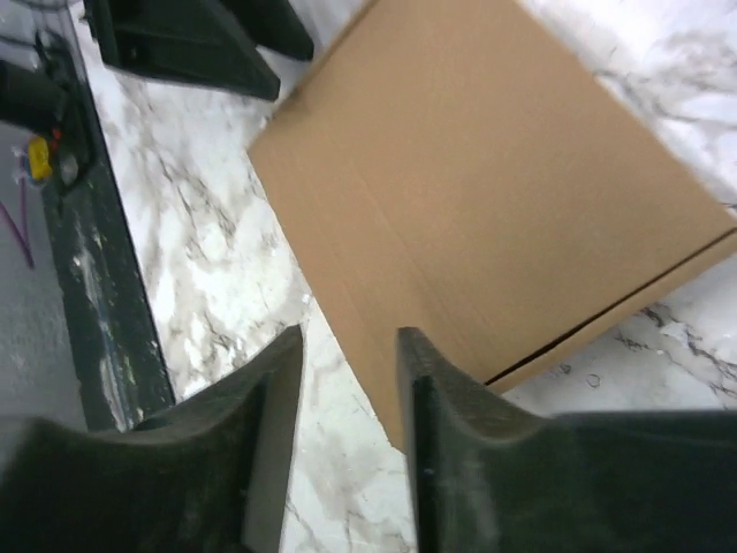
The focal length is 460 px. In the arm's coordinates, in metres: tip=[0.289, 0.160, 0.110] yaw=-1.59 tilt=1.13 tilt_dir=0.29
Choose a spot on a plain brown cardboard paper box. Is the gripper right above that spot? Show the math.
Plain brown cardboard paper box: at (464, 192)
Spot straight below the gripper: (430, 337)
Offset right in the image ≈ 0.020 m
Offset up in the image ≈ 0.062 m
Image right, in the arm's axes = (cos(yaw), sin(yaw)) = (cos(-1.59), sin(-1.59)) = (-0.019, -1.000)
Image up, in the arm's axes = (-sin(yaw), cos(yaw)) = (1.000, -0.019)
Move = offset right · image right + offset up · image up = 0.020 · (-0.019, -1.000) + 0.062 · (1.000, -0.019) = (0.062, -0.021) m
Goal = tip + move = (0.289, 0.160) + (0.062, -0.021) = (0.351, 0.139) m
Length of the move = √(0.062² + (-0.021)²) = 0.065 m
Lined up (within 0.02 m)? 0.065 ≥ 0.02, so no
